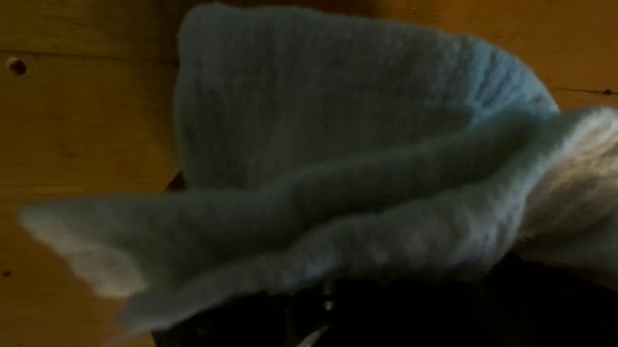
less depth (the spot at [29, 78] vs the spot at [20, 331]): the spot at [29, 78]
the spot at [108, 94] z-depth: 208 mm
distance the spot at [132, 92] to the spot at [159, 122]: 22 mm
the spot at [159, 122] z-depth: 217 mm
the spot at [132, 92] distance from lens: 210 mm
